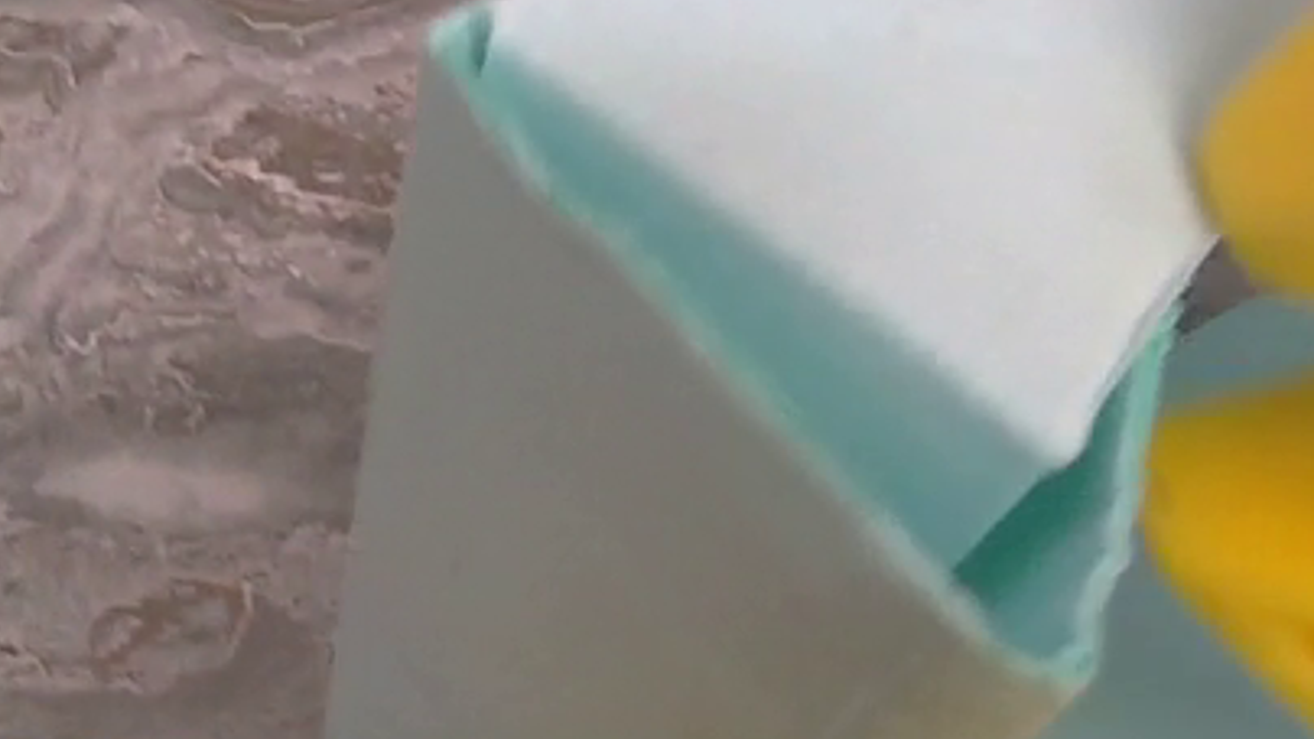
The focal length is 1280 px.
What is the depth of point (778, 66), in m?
0.074
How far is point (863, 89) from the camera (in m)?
0.075
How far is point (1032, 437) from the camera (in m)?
0.061
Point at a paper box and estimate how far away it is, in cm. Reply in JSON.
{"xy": [801, 239], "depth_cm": 6.5}
